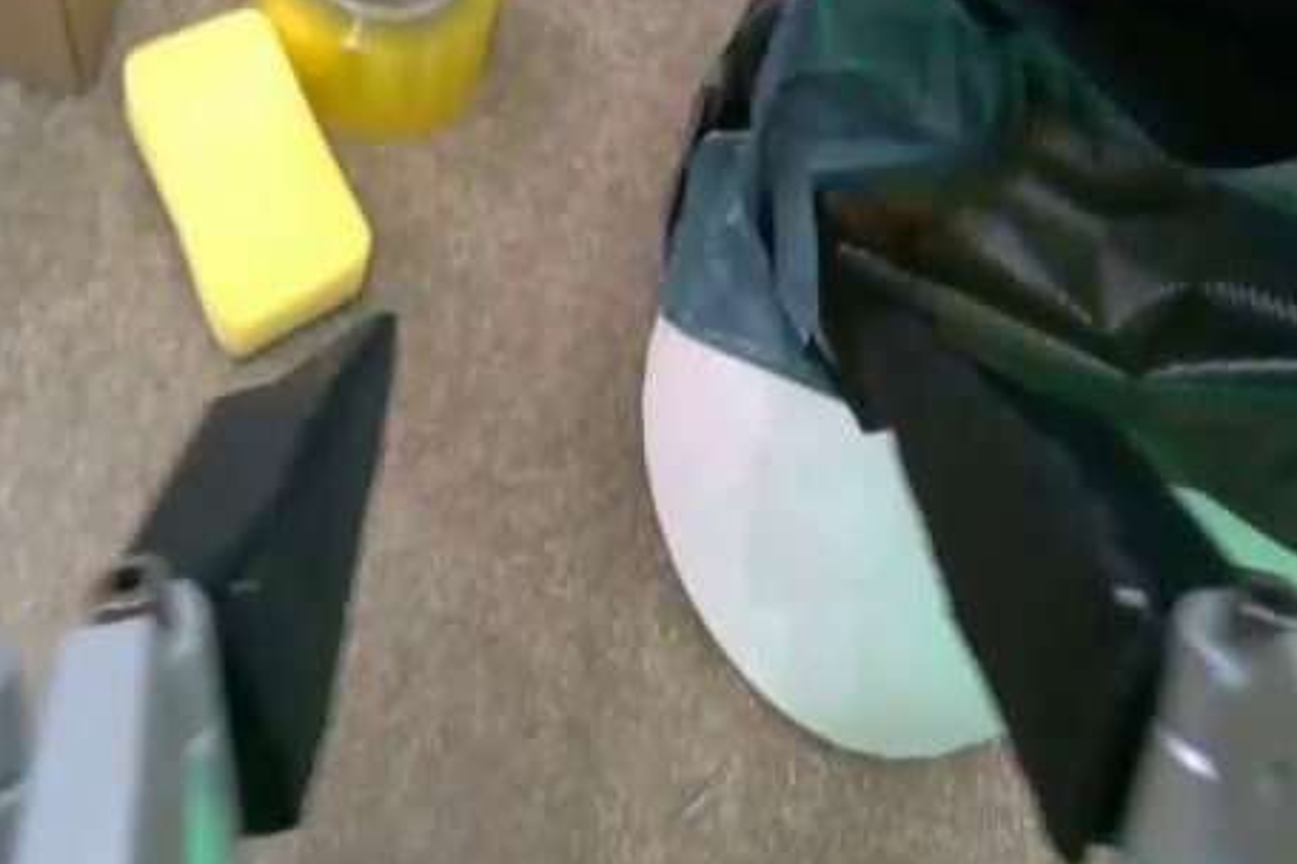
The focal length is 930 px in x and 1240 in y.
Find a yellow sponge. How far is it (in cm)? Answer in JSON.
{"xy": [272, 229], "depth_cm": 38.1}
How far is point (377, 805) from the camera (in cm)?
33.7
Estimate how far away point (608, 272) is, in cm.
45.1
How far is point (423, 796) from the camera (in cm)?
34.2
